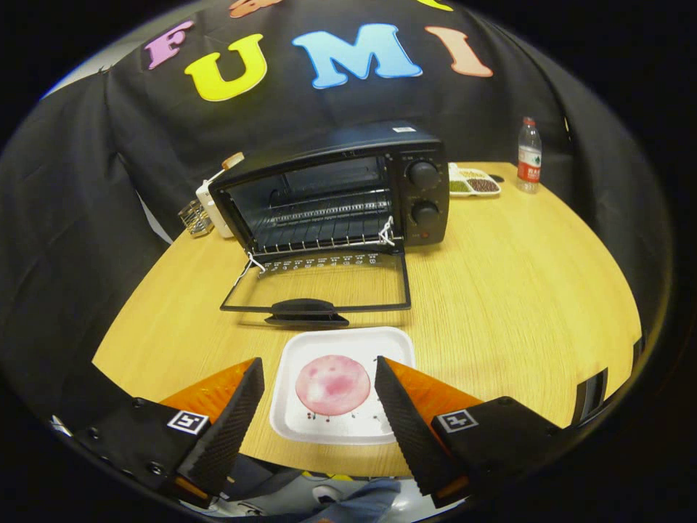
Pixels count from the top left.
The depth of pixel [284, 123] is 612 mm.
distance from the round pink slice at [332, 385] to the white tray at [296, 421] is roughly 65 mm
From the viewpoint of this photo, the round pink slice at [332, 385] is 207 mm away.
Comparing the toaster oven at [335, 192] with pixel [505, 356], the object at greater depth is the toaster oven at [335, 192].
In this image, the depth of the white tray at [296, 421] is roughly 191 mm.
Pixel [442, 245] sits 352 mm from the camera.
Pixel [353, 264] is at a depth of 344 mm.
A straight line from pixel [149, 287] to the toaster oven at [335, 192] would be 563 mm long.
